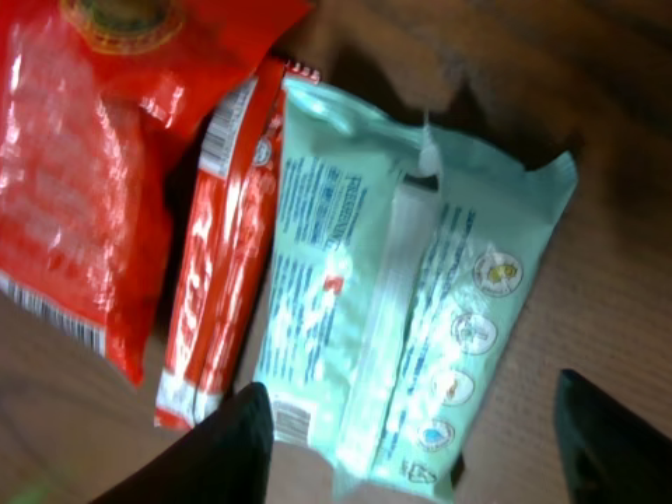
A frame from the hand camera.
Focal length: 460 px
### Given the gripper's current pointing direction, how far ahead of the fingertips is the red snack packet at pixel x=235, y=189? A rough figure will do.
7 centimeters

### The red snack packet at pixel x=235, y=189: left or right of the hand?
Left

### Using the camera on the wrist, should the hand be nudged up or down to point right at the red snack packet at pixel x=235, y=189?
Up

